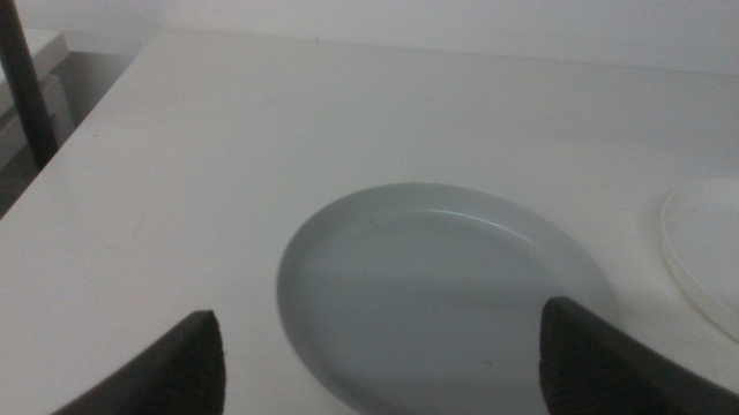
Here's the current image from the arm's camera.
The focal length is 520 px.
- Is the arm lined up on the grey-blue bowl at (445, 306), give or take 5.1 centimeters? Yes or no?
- No
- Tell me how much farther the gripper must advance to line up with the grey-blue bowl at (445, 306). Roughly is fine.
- About 15 centimeters, forward only.
